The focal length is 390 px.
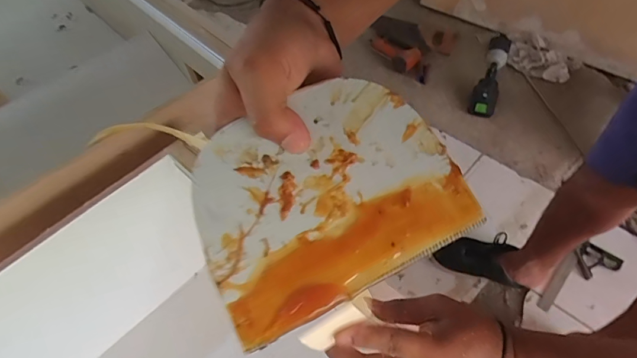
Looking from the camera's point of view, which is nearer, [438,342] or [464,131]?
[438,342]

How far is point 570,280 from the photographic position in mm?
946

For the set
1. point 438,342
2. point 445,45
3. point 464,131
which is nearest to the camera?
point 438,342

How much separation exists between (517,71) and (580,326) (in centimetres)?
90.0

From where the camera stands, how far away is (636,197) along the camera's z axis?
2.043 ft

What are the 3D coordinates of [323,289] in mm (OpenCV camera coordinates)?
(3, 59, 208)

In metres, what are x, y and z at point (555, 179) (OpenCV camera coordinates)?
(0.701, 0.000, 1.141)

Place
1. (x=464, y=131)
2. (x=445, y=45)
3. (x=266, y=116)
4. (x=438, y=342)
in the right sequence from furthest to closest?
(x=445, y=45) → (x=464, y=131) → (x=438, y=342) → (x=266, y=116)

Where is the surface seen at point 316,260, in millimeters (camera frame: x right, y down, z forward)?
(-1, 44, 213)

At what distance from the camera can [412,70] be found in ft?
4.782

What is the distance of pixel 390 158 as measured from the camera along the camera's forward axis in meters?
0.227

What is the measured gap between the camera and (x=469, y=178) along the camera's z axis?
3.837 feet

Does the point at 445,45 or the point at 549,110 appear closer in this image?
the point at 549,110

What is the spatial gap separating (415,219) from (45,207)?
2.775 ft

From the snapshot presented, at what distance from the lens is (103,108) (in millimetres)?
1505

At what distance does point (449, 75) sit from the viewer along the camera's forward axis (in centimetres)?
143.5

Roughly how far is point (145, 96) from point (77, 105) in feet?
0.745

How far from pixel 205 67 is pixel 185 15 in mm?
288

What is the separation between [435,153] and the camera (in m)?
0.227

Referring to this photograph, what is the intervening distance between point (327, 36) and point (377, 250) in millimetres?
143

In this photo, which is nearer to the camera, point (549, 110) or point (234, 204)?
point (234, 204)

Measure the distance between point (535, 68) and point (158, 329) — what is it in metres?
1.445

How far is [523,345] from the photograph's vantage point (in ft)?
0.985
